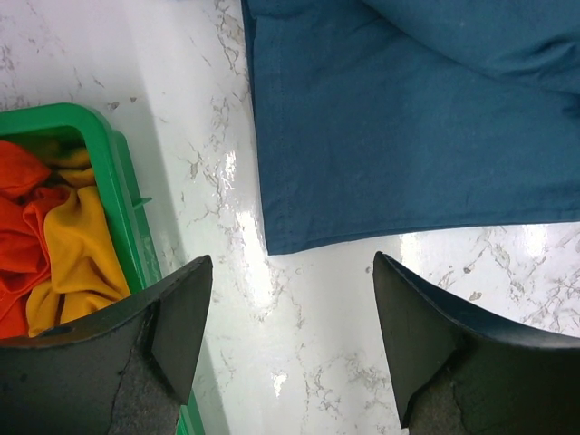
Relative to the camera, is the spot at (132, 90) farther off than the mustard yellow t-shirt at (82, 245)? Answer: yes
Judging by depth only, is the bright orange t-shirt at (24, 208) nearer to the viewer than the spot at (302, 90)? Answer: yes
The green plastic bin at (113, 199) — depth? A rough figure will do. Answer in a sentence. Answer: The distance from the camera to the green plastic bin at (113, 199) comes out to 194 millimeters.
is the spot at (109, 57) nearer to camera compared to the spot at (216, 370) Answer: yes
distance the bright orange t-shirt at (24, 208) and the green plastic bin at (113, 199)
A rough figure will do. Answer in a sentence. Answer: The actual distance between the bright orange t-shirt at (24, 208) and the green plastic bin at (113, 199) is close to 50 millimeters.
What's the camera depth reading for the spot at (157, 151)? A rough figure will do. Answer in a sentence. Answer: The spot at (157, 151) sits 248 millimeters from the camera.
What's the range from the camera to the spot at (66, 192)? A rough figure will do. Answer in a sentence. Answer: Looking through the camera, the spot at (66, 192) is about 216 millimeters away.
